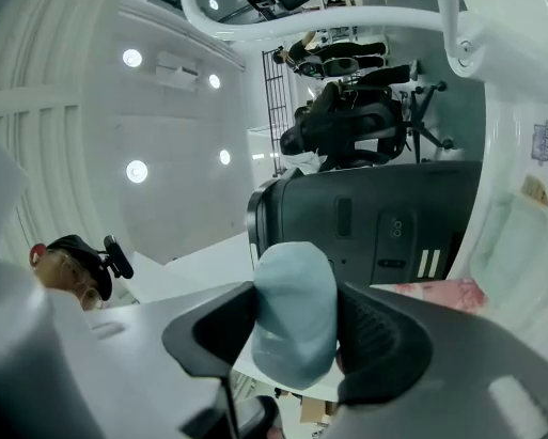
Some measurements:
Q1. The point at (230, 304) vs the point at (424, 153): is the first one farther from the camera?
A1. No

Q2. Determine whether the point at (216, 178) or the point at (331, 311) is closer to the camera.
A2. The point at (331, 311)

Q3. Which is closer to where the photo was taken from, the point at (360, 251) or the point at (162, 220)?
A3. The point at (360, 251)

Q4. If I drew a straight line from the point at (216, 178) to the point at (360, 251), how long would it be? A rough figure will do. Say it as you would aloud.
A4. Five hundred thirty-one centimetres

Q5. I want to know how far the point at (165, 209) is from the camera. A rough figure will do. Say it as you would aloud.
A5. Three hundred seventy-nine centimetres

